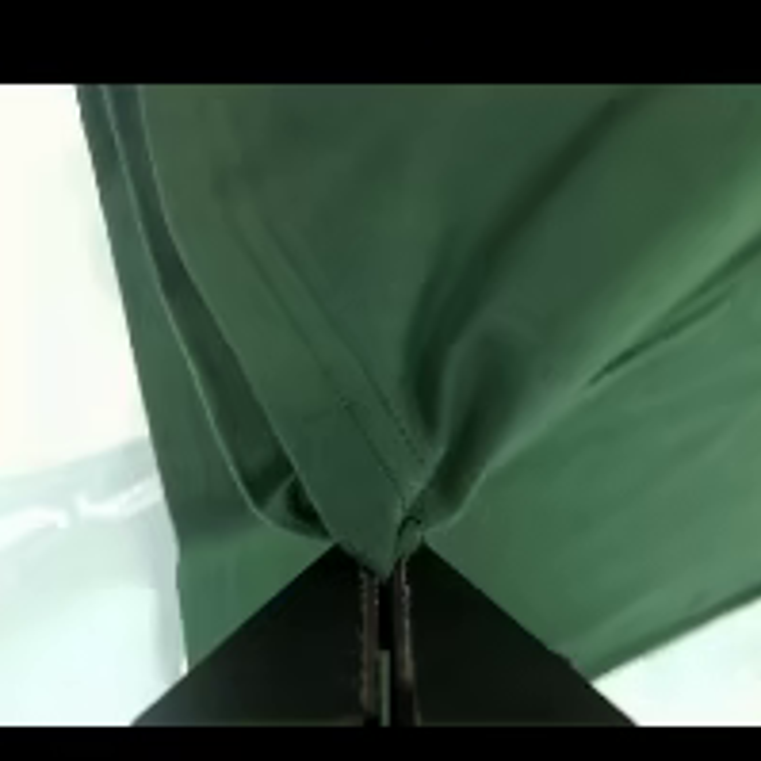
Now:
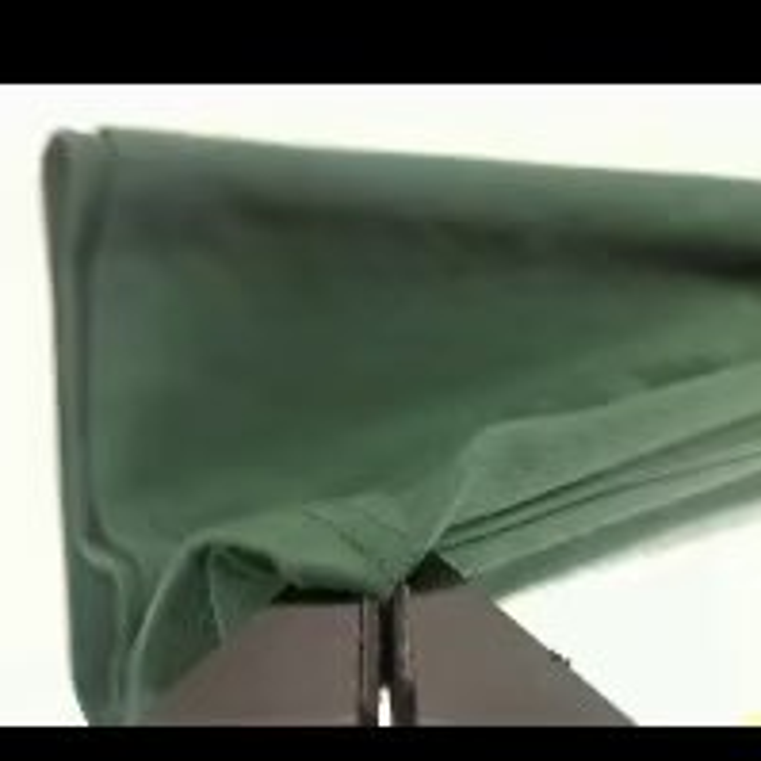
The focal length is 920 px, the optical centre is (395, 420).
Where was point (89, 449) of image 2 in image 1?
[144, 260]
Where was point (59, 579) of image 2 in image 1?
[130, 382]
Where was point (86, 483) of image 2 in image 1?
[144, 295]
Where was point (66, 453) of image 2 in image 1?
[121, 264]
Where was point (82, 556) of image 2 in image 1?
[147, 365]
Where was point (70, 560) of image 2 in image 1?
[137, 368]
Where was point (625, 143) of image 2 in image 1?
out of view
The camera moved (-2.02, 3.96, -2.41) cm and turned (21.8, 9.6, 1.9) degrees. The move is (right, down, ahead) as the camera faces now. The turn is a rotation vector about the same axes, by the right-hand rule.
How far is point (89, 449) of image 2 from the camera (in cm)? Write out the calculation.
In image 1: (144, 260)
Lens distortion: small
With the camera's turn undone = (144, 260) rotated by (-21.8, -9.6, -1.9) degrees = (-36, 628)
Shift in y = 628 - 449 = 179 px
Pixels from centre = 628 - 420 = 208 px
Depth = (focal length * move down - pixels from centre * move ahead) / shift = (920 * 3.96 - 208 * (-2.41)) / 179 = (3643.2 - (-501.28)) / 179 = 4144.48 / 179 = 23.2 cm
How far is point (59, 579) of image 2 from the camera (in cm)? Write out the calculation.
In image 1: (130, 382)
Lens distortion: small
With the camera's turn undone = (130, 382) rotated by (-21.8, -9.6, -1.9) degrees = (-67, 769)
Shift in y = 769 - 579 = 190 px
Pixels from centre = 769 - 420 = 349 px
Depth = (focal length * move down - pixels from centre * move ahead) / shift = (920 * 3.96 - 349 * (-2.41)) / 190 = (3643.2 - (-841.09)) / 190 = 4484.29 / 190 = 23.6 cm
